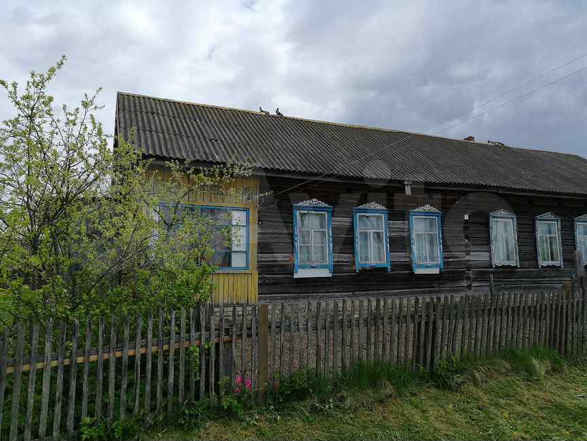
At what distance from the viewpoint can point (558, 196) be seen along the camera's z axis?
12.2m

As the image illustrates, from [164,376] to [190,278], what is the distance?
42.1 inches

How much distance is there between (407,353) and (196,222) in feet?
10.8

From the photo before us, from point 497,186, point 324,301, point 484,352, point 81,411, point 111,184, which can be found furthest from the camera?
point 497,186

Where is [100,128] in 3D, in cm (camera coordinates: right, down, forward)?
(-202, -95, 389)

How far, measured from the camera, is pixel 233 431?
372cm

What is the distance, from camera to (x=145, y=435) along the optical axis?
3527 mm

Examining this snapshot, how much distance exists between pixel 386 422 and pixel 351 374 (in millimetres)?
717

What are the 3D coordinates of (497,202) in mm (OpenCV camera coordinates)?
(6587, -581, 12031)

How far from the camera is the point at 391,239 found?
33.7 feet

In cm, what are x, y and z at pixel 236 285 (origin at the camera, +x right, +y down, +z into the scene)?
(-129, 146, 839)

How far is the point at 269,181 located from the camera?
9.03m

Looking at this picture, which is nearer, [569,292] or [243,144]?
[569,292]

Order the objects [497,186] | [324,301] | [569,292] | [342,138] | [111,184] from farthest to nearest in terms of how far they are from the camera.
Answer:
[342,138] > [497,186] > [324,301] > [569,292] > [111,184]

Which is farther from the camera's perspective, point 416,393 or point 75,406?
point 416,393

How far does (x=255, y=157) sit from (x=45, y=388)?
671cm

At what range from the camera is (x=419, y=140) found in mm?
15555

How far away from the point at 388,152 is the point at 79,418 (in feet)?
36.3

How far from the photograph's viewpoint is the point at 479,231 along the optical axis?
11648 mm

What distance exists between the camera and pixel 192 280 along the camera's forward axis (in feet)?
13.8

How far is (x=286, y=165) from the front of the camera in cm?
898

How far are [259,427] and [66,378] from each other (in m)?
2.08

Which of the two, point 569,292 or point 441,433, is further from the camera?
point 569,292
